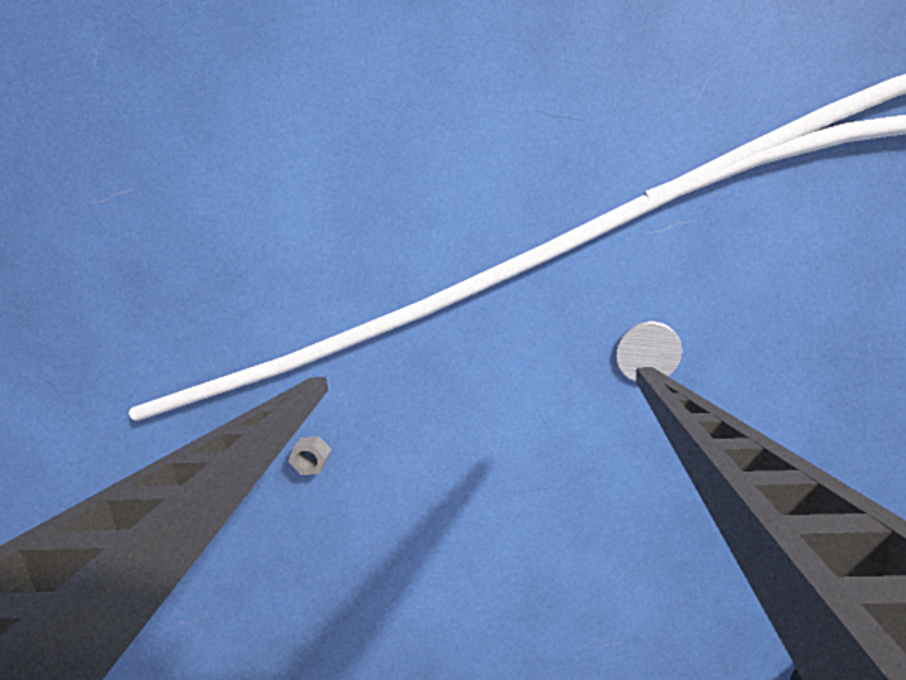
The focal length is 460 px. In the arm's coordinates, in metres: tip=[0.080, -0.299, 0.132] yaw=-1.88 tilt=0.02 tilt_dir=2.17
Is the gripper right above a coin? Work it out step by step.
Coin: pixel (649, 349)
Going straight down, the gripper lands at: (489, 328)
Gap right in the image ≈ 0.058 m
Gap up in the image ≈ -0.009 m
Image right, in the arm's axes = (cos(yaw), sin(yaw)) = (cos(-1.88), sin(-1.88)) = (-0.304, -0.953)
Image up, in the arm's axes = (-sin(yaw), cos(yaw)) = (0.953, -0.304)
Move = gap right × image right + gap up × image up = 0.058 × (-0.304, -0.953) + (-0.009) × (0.953, -0.304) = (-0.026, -0.053) m
Goal = tip + move = (0.080, -0.299) + (-0.026, -0.053) = (0.054, -0.352) m
Distance to move = √((-0.026)² + (-0.053)²) = 0.059 m
Lined up (within 0.02 m)? 0.059 ≥ 0.02, so no
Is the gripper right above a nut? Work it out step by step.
Nut: pixel (304, 460)
Going straight down, the gripper lands at: (489, 328)
Gap right in the image ≈ -0.076 m
Gap up in the image ≈ -0.052 m
Image right, in the arm's axes = (cos(yaw), sin(yaw)) = (cos(-1.88), sin(-1.88)) = (-0.304, -0.953)
Image up, in the arm's axes = (-sin(yaw), cos(yaw)) = (0.953, -0.304)
Move = gap right × image right + gap up × image up = -0.076 × (-0.304, -0.953) + (-0.052) × (0.953, -0.304) = (-0.026, 0.088) m
Goal = tip + move = (0.080, -0.299) + (-0.026, 0.088) = (0.054, -0.211) m
Distance to move = √((-0.026)² + 0.088²) = 0.092 m
Lined up (within 0.02 m)? 0.092 ≥ 0.02, so no
